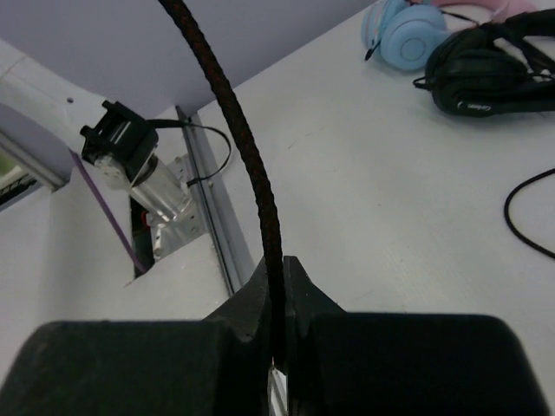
Point column 502, row 121 has a depth from the camera of 15.5in.
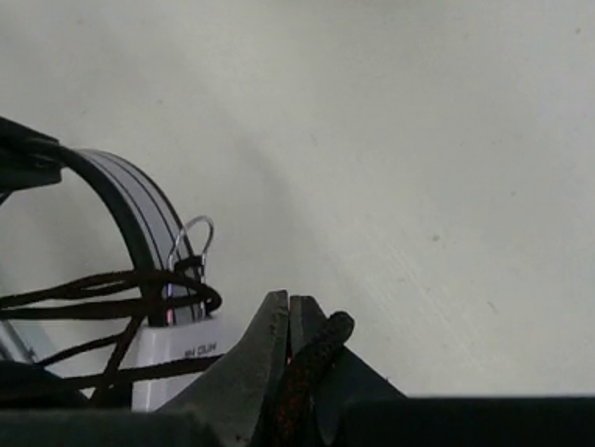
Point column 290, row 285 has a depth from the camera of 17.2in.
